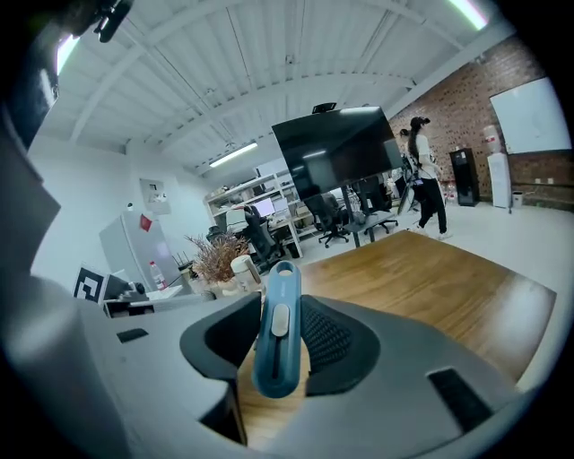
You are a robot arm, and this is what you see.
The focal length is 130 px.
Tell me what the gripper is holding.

A blue utility knife

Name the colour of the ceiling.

White

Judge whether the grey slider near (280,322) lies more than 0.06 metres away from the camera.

Yes.

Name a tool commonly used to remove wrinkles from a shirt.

An iron

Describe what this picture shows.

A gripper holds a blue utility knife near a wooden table in a bright workspace with a large screen, shelves, office chairs, a brick wall and a person standing in the background.

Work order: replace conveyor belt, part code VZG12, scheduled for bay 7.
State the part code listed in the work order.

VZG12

